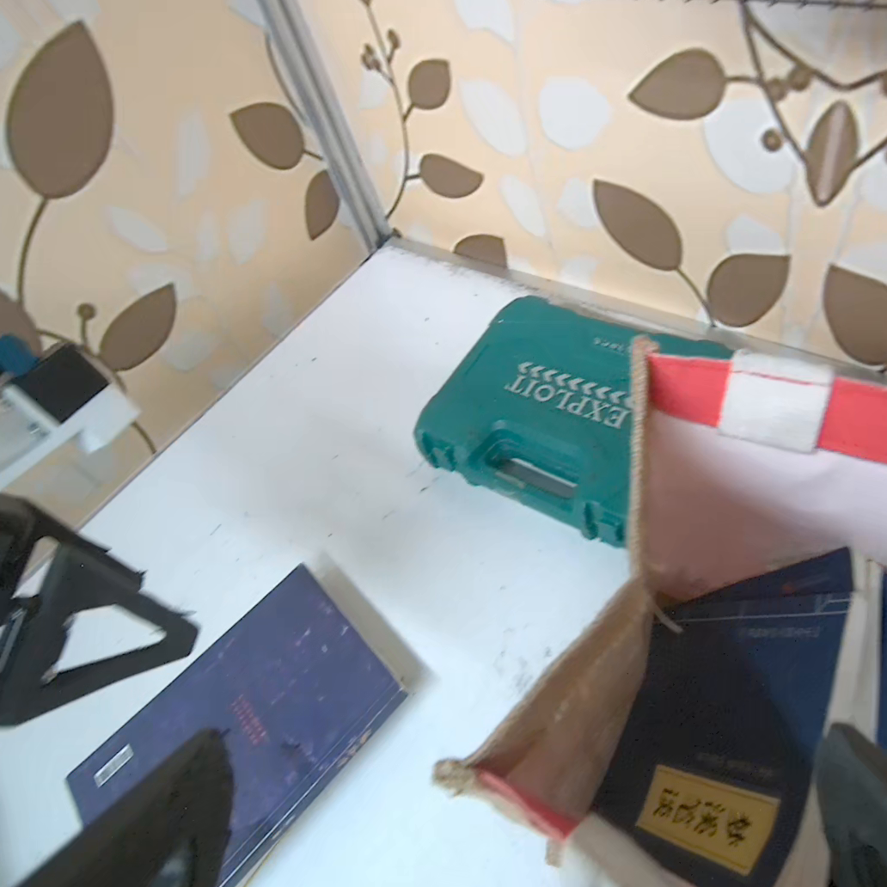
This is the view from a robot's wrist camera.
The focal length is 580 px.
How far across, left or right, is the dark book seen at <293, 688> from the jaws? Roughly is fine.
Left: 17 centimetres.

In the left-right direction, how far is the yellow title label seen at <717, 820> from the fingers? Roughly is fine.
Right: 8 centimetres.

How far should the end effector advance along its axis to be level with the green case seen at <523, 422>? Roughly is fine.
~39 centimetres.

